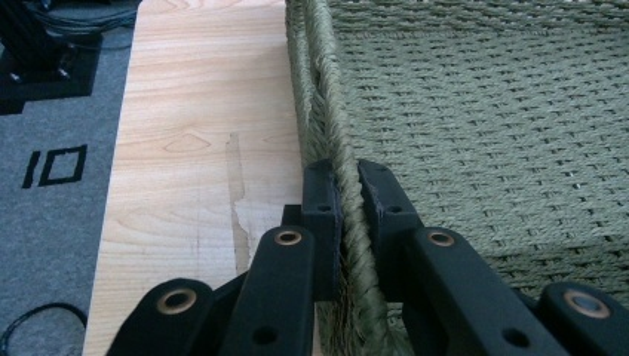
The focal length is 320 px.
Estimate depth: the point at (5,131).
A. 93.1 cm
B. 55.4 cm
A
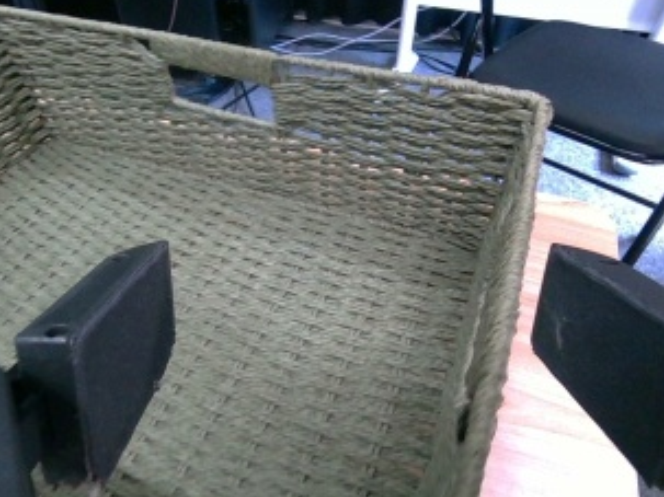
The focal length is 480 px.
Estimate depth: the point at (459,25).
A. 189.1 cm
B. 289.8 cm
A
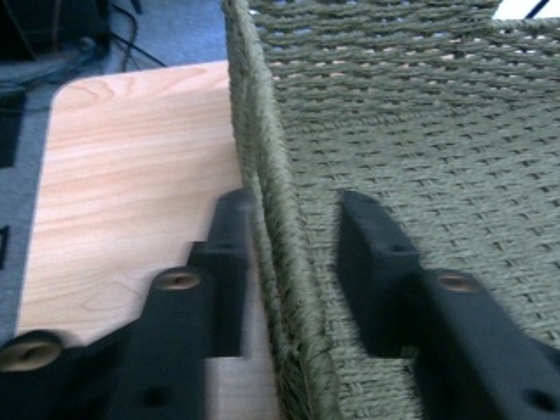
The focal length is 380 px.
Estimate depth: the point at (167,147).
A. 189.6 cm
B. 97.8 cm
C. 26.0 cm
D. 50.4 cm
C
